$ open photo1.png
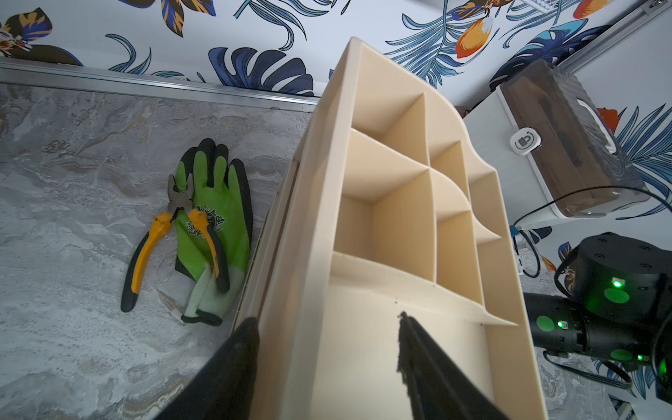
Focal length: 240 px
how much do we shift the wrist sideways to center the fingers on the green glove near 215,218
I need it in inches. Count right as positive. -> -6.2
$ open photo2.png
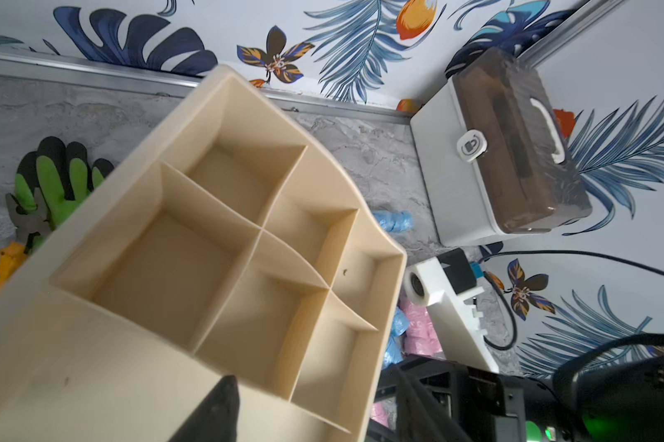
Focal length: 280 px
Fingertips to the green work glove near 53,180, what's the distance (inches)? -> 14.8
